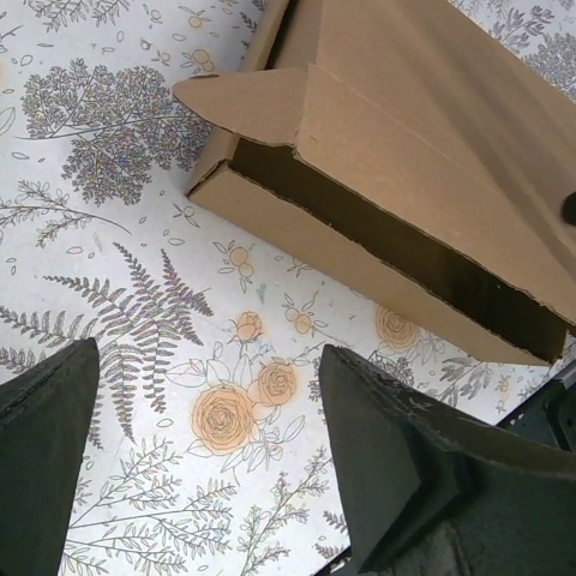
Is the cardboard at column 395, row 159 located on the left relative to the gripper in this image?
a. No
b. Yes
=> a.
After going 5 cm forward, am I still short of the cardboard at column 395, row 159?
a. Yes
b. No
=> a.
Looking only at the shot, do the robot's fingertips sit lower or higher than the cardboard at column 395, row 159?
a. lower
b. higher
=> a.
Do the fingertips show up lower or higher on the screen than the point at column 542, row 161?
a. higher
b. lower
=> b.
